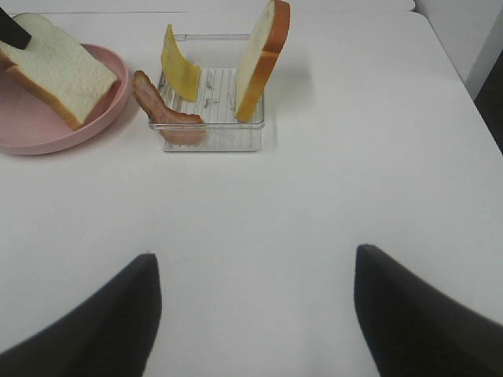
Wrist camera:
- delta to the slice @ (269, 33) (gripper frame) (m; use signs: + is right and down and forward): (0.025, -0.063, 0.323)
